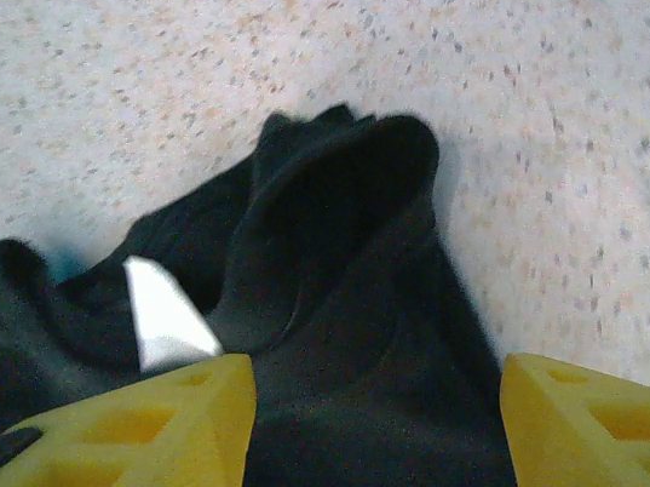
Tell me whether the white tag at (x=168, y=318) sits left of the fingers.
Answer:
yes
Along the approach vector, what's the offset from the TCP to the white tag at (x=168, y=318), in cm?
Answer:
3.8
